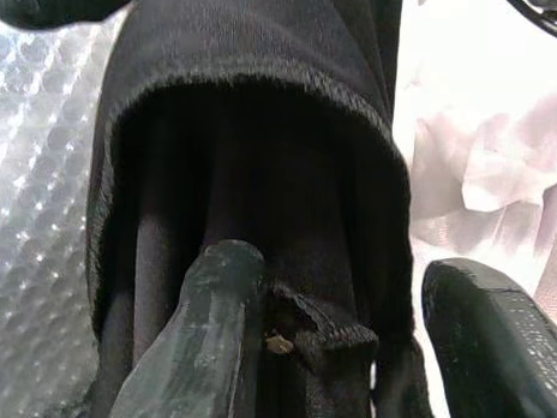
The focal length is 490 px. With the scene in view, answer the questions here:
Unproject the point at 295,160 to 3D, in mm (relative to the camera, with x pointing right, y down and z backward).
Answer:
(4, -11, -109)

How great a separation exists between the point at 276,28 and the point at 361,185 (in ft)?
0.132

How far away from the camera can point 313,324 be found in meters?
0.101

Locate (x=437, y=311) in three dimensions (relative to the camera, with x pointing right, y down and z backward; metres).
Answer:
(0.029, 0.019, -0.088)

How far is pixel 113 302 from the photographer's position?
0.379 feet

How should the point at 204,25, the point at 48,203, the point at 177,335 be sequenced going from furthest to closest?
1. the point at 48,203
2. the point at 204,25
3. the point at 177,335

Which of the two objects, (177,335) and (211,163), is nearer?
(177,335)

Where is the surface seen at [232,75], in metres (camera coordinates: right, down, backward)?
(-0.008, -0.024, -0.088)

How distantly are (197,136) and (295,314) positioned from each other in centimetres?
4.4

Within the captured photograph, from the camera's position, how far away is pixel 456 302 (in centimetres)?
7.9

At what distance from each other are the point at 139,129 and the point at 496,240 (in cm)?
36.7

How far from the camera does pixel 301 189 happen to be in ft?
0.358

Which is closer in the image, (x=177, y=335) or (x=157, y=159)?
(x=177, y=335)

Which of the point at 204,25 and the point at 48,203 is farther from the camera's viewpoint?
the point at 48,203

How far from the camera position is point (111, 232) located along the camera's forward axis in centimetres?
11.1

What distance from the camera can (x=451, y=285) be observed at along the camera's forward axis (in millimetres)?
84

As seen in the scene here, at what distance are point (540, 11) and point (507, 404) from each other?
0.242m

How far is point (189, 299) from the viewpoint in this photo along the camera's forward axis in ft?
0.247

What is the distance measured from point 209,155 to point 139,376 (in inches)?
2.25

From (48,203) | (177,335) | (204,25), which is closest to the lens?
(177,335)

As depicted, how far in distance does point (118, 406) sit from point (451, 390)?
0.051 meters

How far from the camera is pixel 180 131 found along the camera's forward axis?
0.353 ft

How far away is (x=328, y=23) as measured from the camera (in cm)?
10.4
